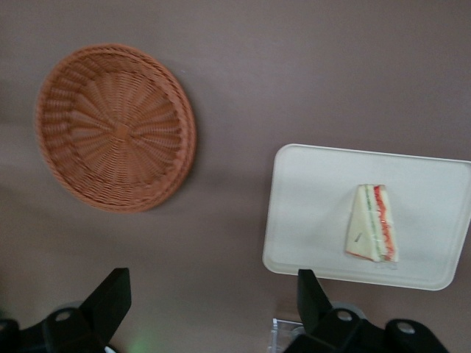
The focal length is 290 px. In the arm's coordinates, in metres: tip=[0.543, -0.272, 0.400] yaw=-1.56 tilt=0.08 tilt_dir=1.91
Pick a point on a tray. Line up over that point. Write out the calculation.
Tray: at (316, 179)
Spot straight below the gripper: (246, 167)
Error right in the picture ≈ 0.135 m
Error up in the picture ≈ -0.023 m
Picture right, in the arm's axes = (cos(yaw), sin(yaw)) = (cos(-1.56), sin(-1.56)) = (0.011, -1.000)
Picture up, in the arm's axes = (-sin(yaw), cos(yaw)) = (1.000, 0.011)
Move = error right * picture right + error up * picture up = 0.135 * (0.011, -1.000) + (-0.023) * (1.000, 0.011) = (-0.022, -0.135) m
Target = tip + move = (0.543, -0.272) + (-0.022, -0.135) = (0.521, -0.407) m
Length of the move = sqrt((-0.022)^2 + (-0.135)^2) = 0.137 m
Lined up before moving (within 0.02 m)? 0.137 >= 0.02, so no
